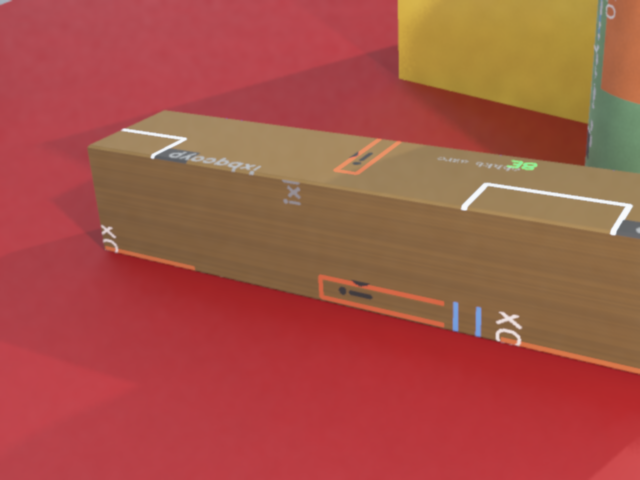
1. camera to point column 403, row 74 distance pls
[A] 0.491 meters
[B] 0.304 meters
[C] 0.792 meters
A
2. What distance is point column 111, row 59 from the camera at?
[A] 1.239 meters
[B] 1.831 meters
[C] 0.568 meters
[D] 0.839 meters
C
3. does point column 328, row 173 sit further than 0.2 meters away from the lens
[A] Yes
[B] No
A
4. Tell me the distance from the camera to point column 442, row 102.
[A] 0.844 meters
[B] 0.451 meters
B
5. Measure how far point column 403, row 74 and point column 603, row 194 are from each other.
[A] 0.512 meters
[B] 0.070 meters
[C] 0.264 meters
[D] 0.136 meters
C
